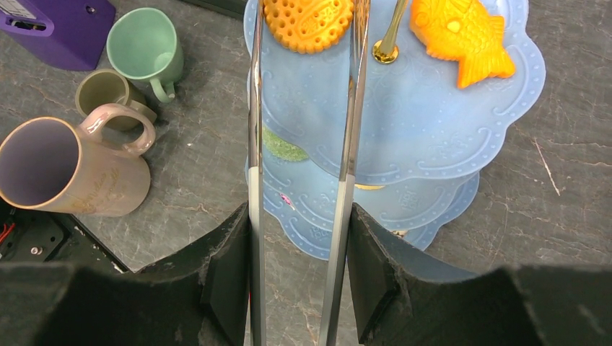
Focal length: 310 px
Comparing the surface at <238, 124> with the surface at <398, 98>, the nearer to the camera is the surface at <398, 98>.
The z-distance from the camera to the surface at <548, 207> is 33.8 cm.
The camera sees the surface at <499, 154> at a depth of 35.5 cm.
Seen from the camera, the surface at <28, 39> lies at a depth of 38.4 cm.
